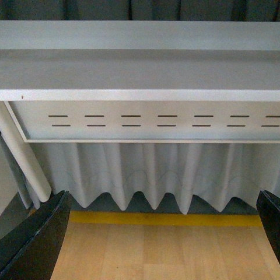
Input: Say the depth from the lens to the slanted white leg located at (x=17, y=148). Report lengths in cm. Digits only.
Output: 56.4
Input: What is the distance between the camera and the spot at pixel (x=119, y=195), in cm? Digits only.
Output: 73.7
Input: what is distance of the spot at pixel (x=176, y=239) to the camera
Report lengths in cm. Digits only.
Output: 74.1
